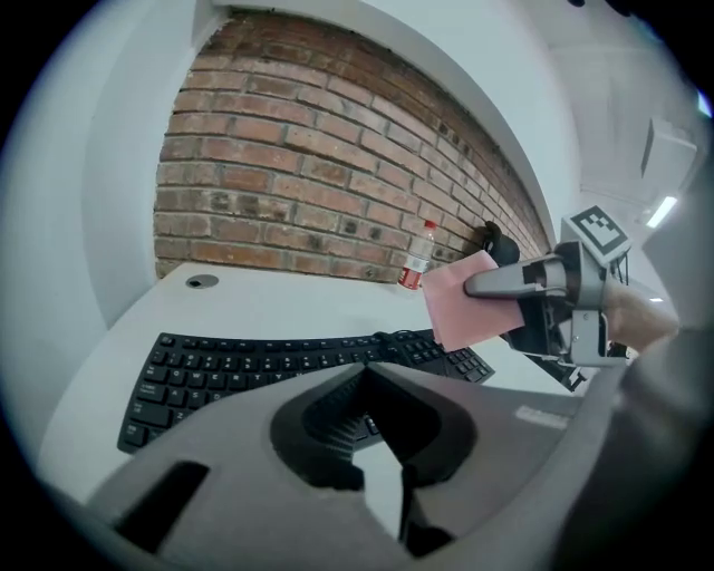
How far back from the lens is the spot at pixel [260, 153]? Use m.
0.284

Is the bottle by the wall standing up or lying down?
The bottle is standing upright.

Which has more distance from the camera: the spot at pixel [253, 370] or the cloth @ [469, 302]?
cloth @ [469, 302]

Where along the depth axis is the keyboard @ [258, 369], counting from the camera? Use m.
0.133

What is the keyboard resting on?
A white tabletop

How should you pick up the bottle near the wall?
Grip it gently around the middle and keep it upright so that it doesn't tip or get crushed.

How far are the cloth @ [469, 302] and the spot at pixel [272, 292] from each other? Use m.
0.334

